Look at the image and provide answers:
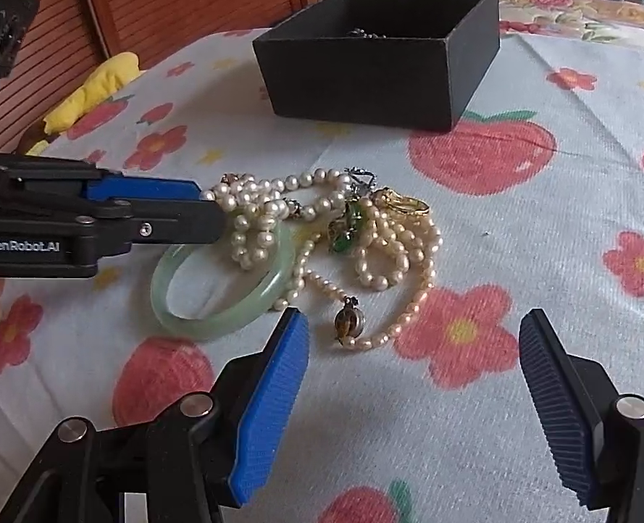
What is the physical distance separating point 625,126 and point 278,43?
0.690 feet

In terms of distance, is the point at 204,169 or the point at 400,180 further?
the point at 204,169

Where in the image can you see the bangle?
[214,300]

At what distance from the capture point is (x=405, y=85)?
22.2 cm

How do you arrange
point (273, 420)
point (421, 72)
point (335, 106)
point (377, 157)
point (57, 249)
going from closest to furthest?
point (273, 420), point (57, 249), point (421, 72), point (377, 157), point (335, 106)

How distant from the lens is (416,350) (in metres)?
0.151

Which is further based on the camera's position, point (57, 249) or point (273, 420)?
point (57, 249)

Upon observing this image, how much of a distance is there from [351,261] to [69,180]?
147 millimetres

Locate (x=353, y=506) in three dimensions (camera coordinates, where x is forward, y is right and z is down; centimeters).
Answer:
(12.0, 0.6, 7.4)

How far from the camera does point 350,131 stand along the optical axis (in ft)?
0.839

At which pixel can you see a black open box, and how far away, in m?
[381, 53], 0.214 m

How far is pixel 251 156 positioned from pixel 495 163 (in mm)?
142

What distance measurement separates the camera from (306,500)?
125 mm

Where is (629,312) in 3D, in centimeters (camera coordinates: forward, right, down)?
(13.2, 10.8, 2.2)

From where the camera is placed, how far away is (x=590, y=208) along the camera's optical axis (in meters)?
0.169

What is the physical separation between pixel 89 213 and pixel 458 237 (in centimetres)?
14.5

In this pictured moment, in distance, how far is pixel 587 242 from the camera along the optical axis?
0.521 ft

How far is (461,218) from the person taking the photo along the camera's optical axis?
18.7 centimetres

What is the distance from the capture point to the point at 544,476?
0.356 ft
